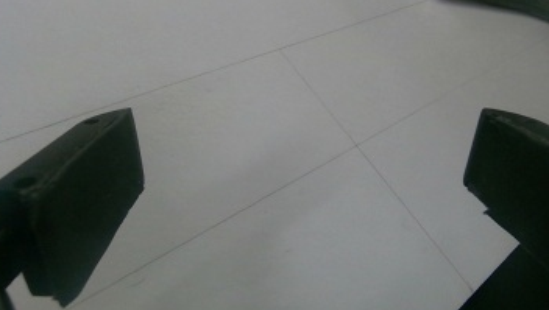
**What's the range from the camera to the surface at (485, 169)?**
The surface at (485, 169) sits about 0.083 metres away.

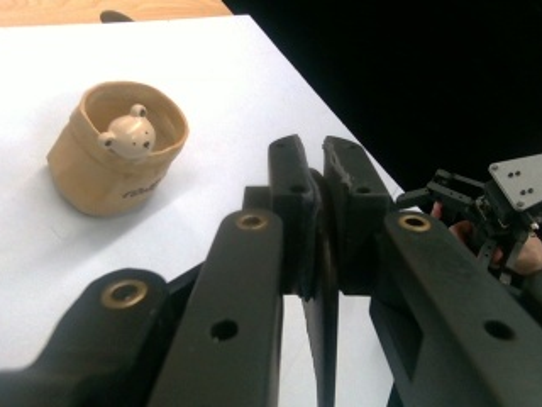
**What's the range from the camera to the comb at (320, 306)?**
The comb at (320, 306) sits about 0.092 metres away.

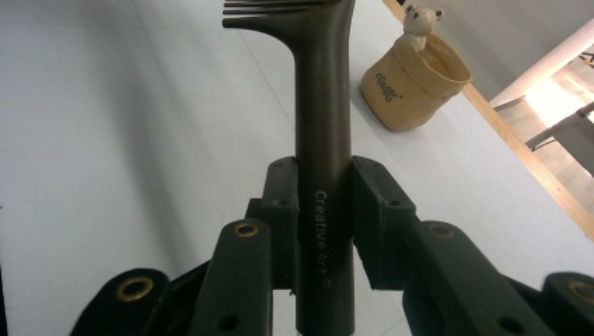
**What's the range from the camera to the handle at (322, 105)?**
The handle at (322, 105) sits about 0.086 metres away.

